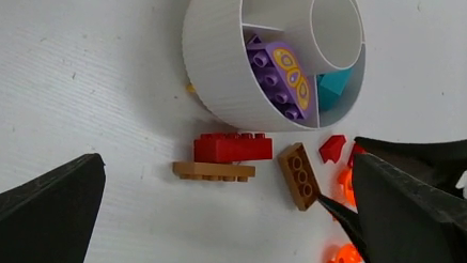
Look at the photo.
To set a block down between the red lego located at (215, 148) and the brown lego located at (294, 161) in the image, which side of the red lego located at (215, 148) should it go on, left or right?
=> Right.
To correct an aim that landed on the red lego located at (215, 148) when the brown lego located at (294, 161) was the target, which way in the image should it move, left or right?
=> Right.
